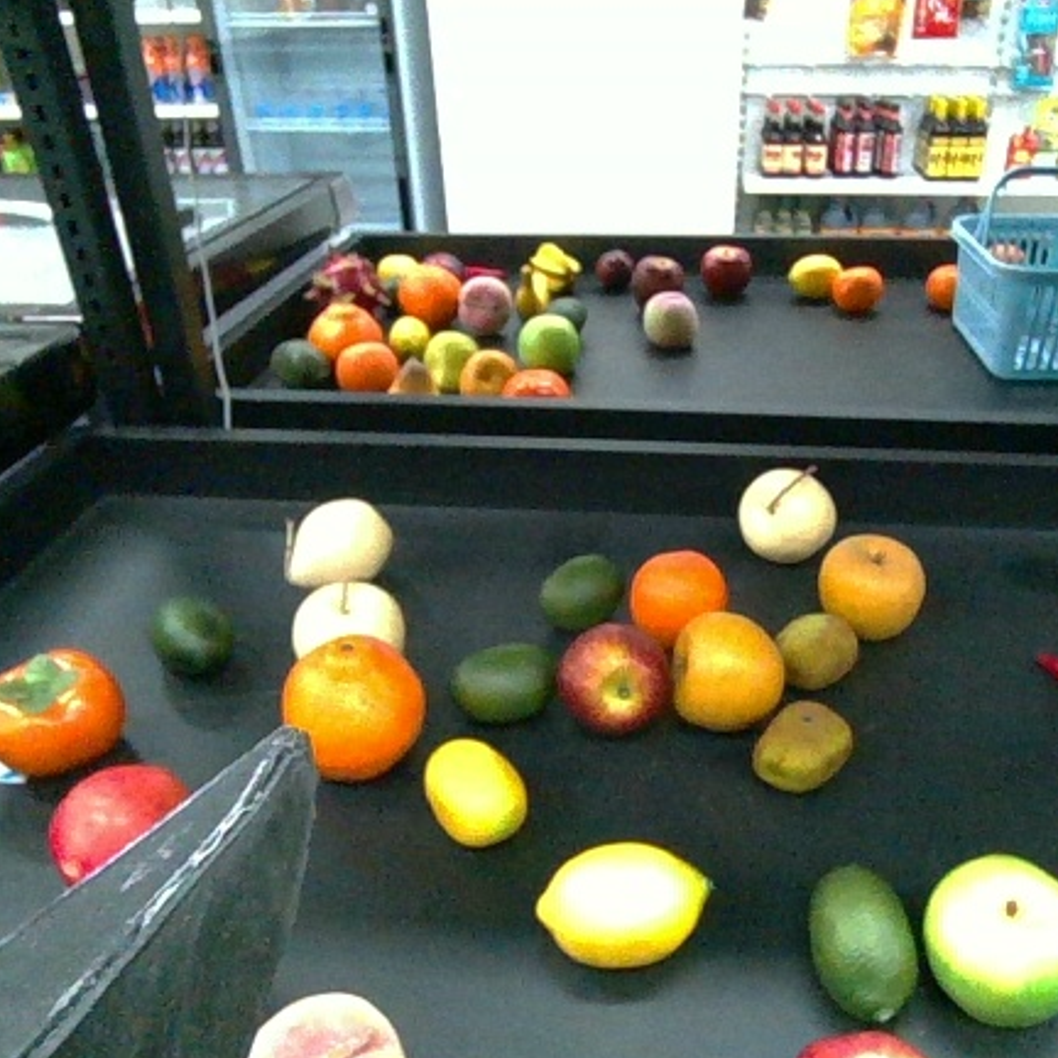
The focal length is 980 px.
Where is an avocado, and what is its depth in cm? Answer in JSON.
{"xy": [860, 941], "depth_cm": 52.5}
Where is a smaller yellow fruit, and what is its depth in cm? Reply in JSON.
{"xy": [473, 792], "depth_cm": 61.6}
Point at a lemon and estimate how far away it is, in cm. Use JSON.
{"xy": [625, 904], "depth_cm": 53.3}
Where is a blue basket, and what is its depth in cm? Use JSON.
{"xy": [1046, 290], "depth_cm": 139.8}
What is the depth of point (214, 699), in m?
0.762
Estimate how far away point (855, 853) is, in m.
0.629
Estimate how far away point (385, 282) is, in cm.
192.8
